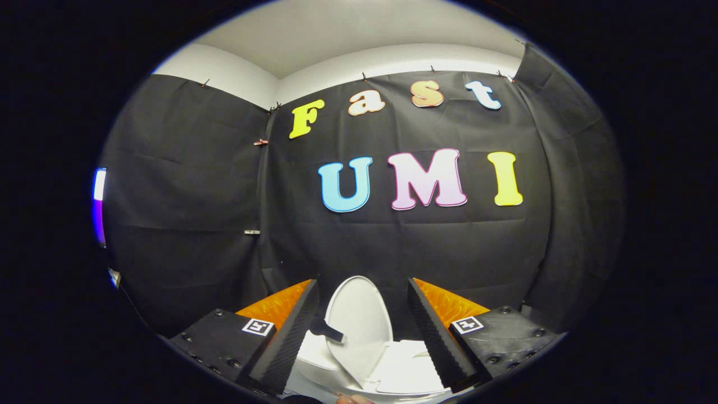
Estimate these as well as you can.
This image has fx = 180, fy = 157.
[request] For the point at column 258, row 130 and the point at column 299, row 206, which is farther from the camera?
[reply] It's the point at column 258, row 130.
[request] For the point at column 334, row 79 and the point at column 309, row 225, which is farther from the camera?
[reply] It's the point at column 334, row 79.
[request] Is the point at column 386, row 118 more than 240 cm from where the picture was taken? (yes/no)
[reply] no
